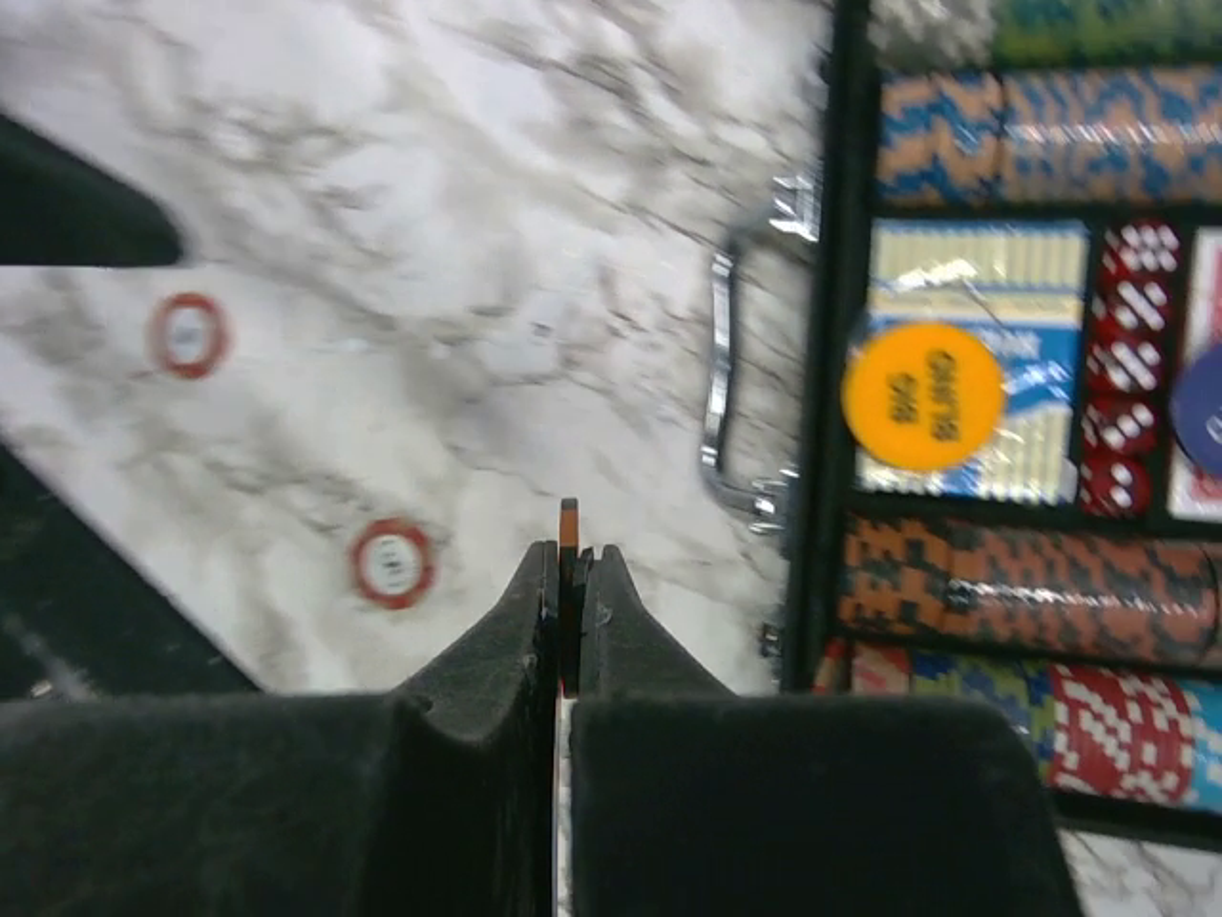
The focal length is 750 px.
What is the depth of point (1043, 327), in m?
0.241
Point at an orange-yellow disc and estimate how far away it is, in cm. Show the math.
Position in the image: (923, 396)
Opposite edges: (842, 397), (1005, 397)
Size in the image = 1005 − 842 = 163 px
True size ≈ 5.0 cm
Distance from the camera = focal length × true size / size in the image = 750 × 5.0 / 163 = 23.0 cm
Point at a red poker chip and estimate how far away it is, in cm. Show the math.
Position in the image: (392, 553)
Opposite edges: (385, 521), (399, 609)
Size in the image = √((399 − 385)² + (609 − 521)²) = 89 px
True size ≈ 3.9 cm
Distance from the camera = focal length × true size / size in the image = 750 × 3.9 / 89 = 32.9 cm
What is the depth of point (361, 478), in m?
0.330
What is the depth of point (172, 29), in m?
0.342
